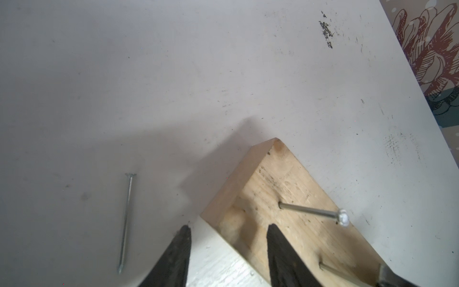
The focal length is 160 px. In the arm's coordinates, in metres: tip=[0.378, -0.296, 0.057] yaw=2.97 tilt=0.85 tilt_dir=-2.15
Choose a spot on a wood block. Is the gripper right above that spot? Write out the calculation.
Wood block: at (270, 178)
Spot straight below the gripper: (226, 230)
Gap right in the picture ~ 0.034 m
Gap up in the picture ~ 0.029 m
Picture right, in the arm's axes = (cos(yaw), sin(yaw)) = (cos(2.97), sin(2.97)) = (-0.985, 0.171)
Picture up, in the arm's axes = (-sin(yaw), cos(yaw)) = (-0.171, -0.985)
Move = gap right * picture right + gap up * picture up = 0.034 * (-0.985, 0.171) + 0.029 * (-0.171, -0.985) = (-0.038, -0.023) m
Goal = tip + move = (0.378, -0.296) + (-0.038, -0.023) = (0.340, -0.319) m
Distance to move = sqrt((-0.038)**2 + (-0.023)**2) = 0.044 m
Lined up (within 0.02 m)? 0.044 >= 0.02, so no
